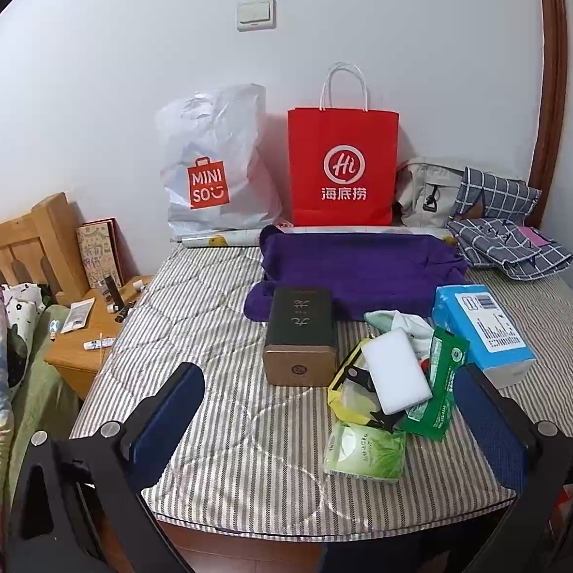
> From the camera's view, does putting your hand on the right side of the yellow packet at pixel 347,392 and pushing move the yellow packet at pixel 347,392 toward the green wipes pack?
no
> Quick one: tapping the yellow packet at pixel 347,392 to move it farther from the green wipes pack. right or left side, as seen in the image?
right
